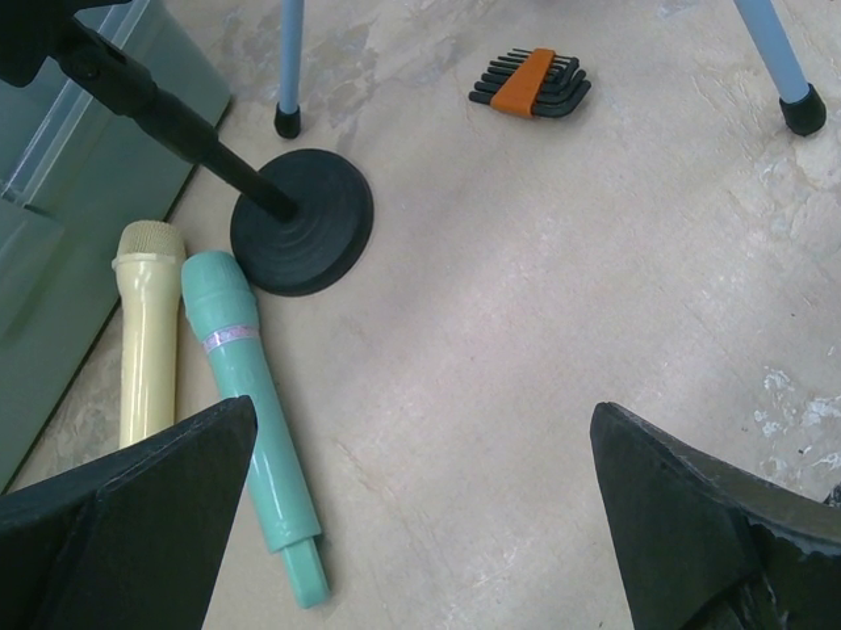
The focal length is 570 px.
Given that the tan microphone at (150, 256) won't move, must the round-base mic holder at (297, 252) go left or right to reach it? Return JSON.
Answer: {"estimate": "left"}
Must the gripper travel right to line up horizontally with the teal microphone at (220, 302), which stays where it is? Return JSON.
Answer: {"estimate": false}
